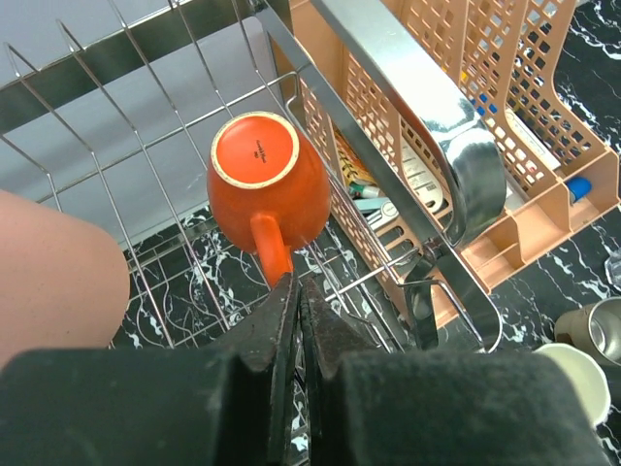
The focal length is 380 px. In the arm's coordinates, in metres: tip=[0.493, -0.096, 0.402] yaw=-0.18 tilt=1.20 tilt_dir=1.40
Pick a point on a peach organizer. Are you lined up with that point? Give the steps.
Peach organizer: at (497, 48)
Where the gripper would land if lowered straight down: (313, 342)
Gap right in the picture ≈ 0.222 m
Gap up in the picture ≈ 0.325 m
Picture right, in the arm's axes = (cos(yaw), sin(yaw)) = (cos(-0.18), sin(-0.18)) = (0.984, -0.179)
Picture up, in the arm's axes = (-sin(yaw), cos(yaw)) = (0.179, 0.984)
Move = gap right × picture right + gap up × picture up = 0.222 × (0.984, -0.179) + 0.325 × (0.179, 0.984) = (0.277, 0.280) m
Goal = tip + move = (0.493, -0.096) + (0.277, 0.280) = (0.770, 0.184) m
Length of the move = √(0.277² + 0.280²) = 0.394 m
Lined up (within 0.02 m)? 0.394 ≥ 0.02, so no
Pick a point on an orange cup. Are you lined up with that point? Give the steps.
Orange cup: at (268, 186)
Where the gripper would land if lowered straight down: (313, 342)
Gap right in the picture ≈ -0.013 m
Gap up in the picture ≈ 0.039 m
Picture right, in the arm's axes = (cos(yaw), sin(yaw)) = (cos(-0.18), sin(-0.18)) = (0.984, -0.179)
Picture up, in the arm's axes = (-sin(yaw), cos(yaw)) = (0.179, 0.984)
Move = gap right × picture right + gap up × picture up = -0.013 × (0.984, -0.179) + 0.039 × (0.179, 0.984) = (-0.006, 0.041) m
Goal = tip + move = (0.493, -0.096) + (-0.006, 0.041) = (0.487, -0.055) m
Length of the move = √((-0.006)² + 0.041²) = 0.041 m
Lined up (within 0.02 m)? 0.041 ≥ 0.02, so no
